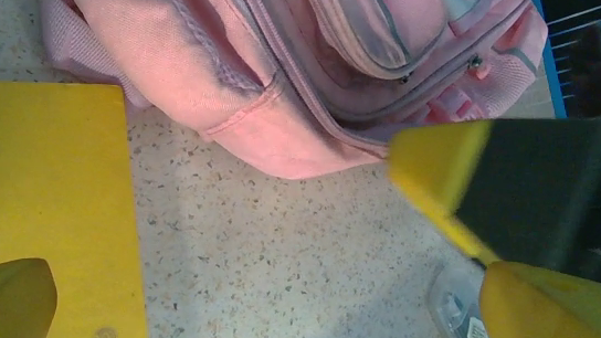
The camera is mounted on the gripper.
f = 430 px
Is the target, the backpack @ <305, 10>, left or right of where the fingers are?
right

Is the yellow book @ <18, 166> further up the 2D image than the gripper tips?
yes

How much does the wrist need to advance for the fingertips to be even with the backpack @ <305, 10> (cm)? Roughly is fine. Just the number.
16

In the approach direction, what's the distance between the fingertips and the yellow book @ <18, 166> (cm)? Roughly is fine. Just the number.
7

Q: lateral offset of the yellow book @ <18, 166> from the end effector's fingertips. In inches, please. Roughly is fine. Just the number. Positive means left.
+4

